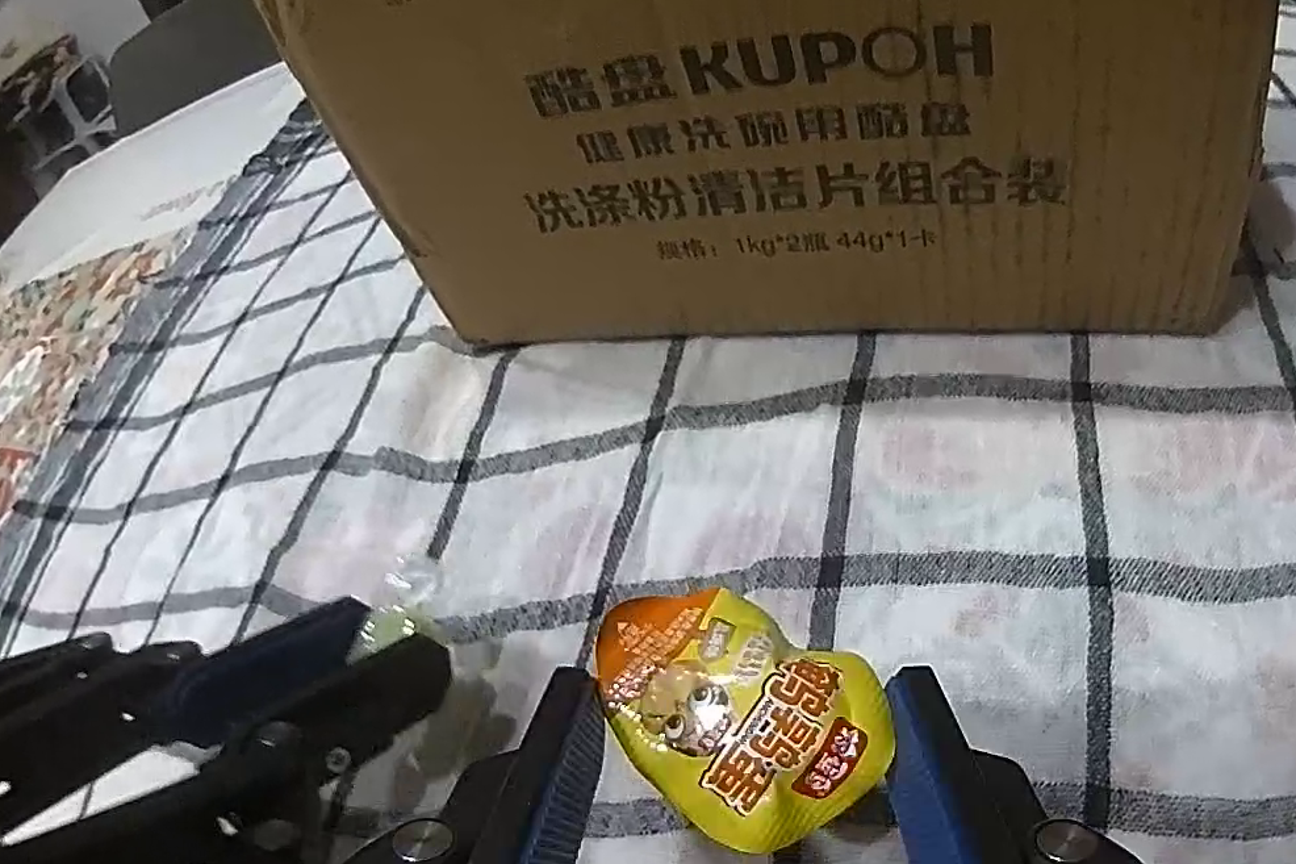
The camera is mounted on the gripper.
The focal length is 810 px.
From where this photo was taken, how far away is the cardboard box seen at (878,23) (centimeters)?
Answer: The depth is 14.0 cm.
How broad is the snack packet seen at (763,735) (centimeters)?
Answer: About 2.9 cm, judging by the image.
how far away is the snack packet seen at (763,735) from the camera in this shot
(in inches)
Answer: I'd say 4.2 in.
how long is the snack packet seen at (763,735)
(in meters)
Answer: Maybe 0.044 m.
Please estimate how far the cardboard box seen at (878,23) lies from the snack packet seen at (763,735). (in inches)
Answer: Somewhere around 5.1 in.
